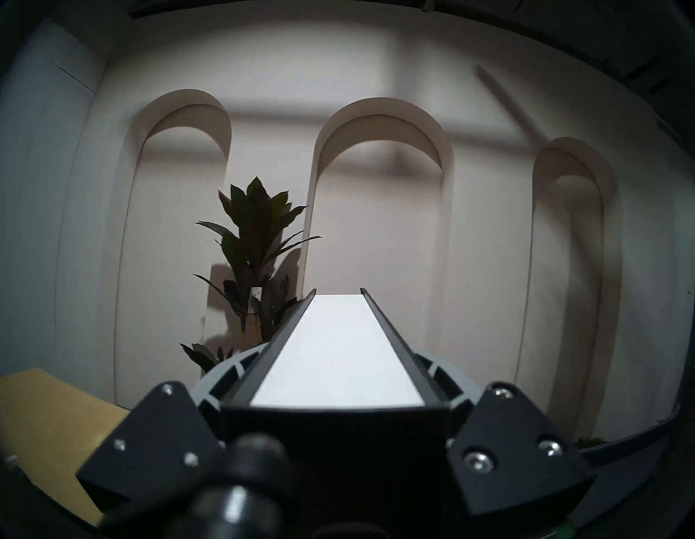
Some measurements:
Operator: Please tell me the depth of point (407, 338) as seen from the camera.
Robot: Approximately 1.59 meters.
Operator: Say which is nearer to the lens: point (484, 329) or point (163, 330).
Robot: Point (484, 329) is closer to the camera.
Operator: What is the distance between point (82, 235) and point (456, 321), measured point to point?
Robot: Looks like 2.36 meters.
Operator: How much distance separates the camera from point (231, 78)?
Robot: Point (231, 78) sits about 1.46 meters away.
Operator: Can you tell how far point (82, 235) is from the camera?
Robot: Depth: 1.44 meters.
